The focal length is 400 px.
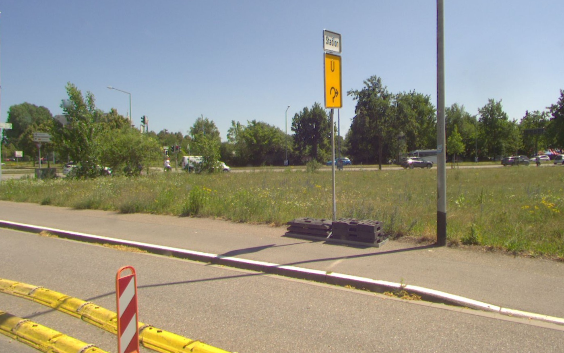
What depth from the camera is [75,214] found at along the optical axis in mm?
11191

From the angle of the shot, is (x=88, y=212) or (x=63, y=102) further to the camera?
(x=63, y=102)

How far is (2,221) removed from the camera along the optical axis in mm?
10406

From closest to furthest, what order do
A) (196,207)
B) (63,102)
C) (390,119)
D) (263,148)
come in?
(196,207) < (63,102) < (390,119) < (263,148)

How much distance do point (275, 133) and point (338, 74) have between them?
61.8 m

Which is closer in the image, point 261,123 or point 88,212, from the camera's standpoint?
point 88,212

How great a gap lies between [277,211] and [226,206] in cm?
168

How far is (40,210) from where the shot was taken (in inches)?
482

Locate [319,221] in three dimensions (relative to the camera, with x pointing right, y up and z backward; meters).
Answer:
(0.70, -0.80, -7.22)

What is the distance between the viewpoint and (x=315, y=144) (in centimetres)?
7072

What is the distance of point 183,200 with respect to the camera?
1263 cm

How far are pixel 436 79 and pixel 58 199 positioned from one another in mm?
12437

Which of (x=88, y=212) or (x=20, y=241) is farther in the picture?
(x=88, y=212)

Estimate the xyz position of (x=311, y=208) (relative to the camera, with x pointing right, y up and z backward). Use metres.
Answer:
(0.72, -0.74, -9.41)

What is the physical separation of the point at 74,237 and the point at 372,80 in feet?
136

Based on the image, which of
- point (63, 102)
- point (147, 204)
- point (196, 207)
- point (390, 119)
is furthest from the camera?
point (390, 119)

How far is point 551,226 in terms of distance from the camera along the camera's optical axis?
700 cm

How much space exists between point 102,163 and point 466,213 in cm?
2404

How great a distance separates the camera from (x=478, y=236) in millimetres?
6297

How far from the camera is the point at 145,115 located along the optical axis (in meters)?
44.7

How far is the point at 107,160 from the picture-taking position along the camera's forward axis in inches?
1023

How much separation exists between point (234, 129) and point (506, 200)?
62067 mm

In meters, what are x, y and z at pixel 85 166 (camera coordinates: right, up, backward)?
(-12.40, 0.64, -26.13)
